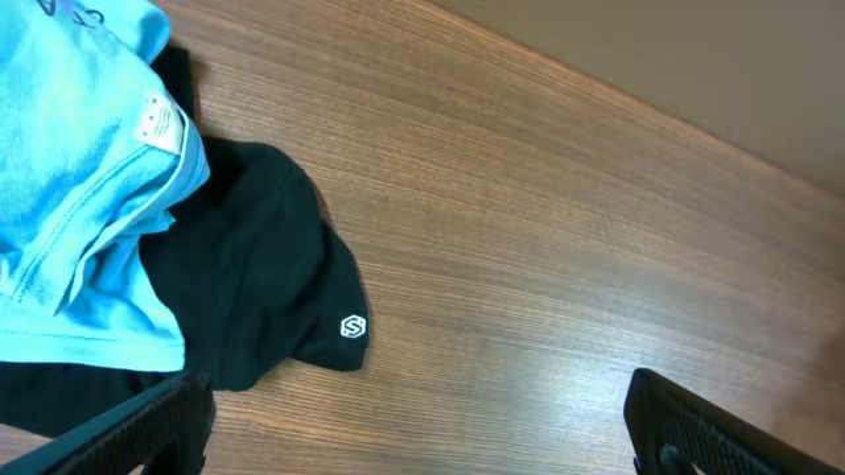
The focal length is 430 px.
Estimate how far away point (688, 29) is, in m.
0.35
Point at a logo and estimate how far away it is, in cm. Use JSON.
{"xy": [353, 323], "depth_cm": 31.3}
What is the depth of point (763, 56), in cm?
36.3
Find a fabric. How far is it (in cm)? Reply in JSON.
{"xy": [103, 158], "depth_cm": 21.8}
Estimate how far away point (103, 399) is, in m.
0.24
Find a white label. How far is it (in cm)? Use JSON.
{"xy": [160, 129], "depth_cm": 22.4}
